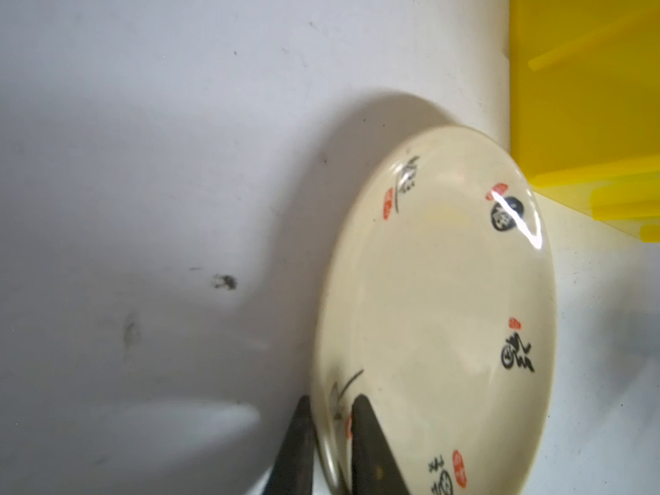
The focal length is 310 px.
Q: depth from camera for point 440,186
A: I'd estimate 123 mm.
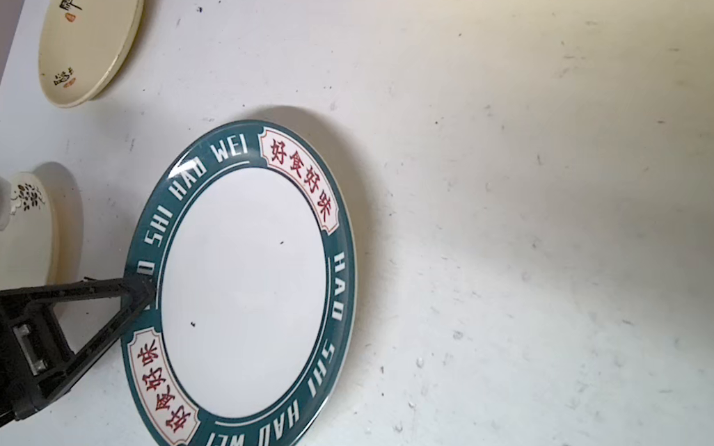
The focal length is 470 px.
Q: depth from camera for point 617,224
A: I'd estimate 178 mm.
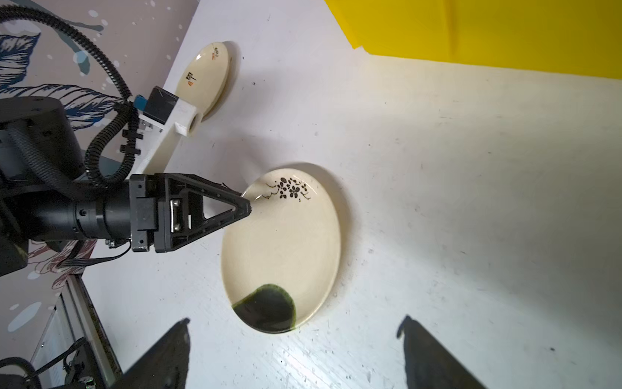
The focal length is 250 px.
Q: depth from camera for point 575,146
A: I'd estimate 171 mm.
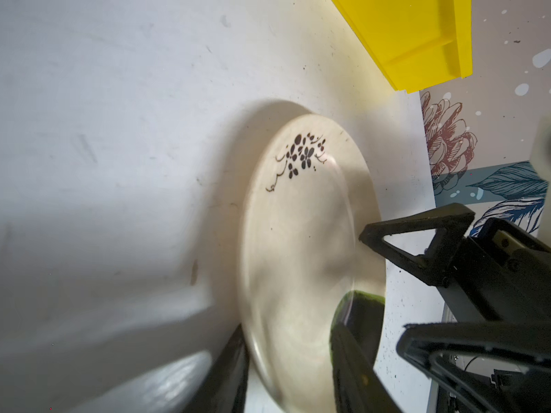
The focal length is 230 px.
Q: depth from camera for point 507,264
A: I'd estimate 133 mm.
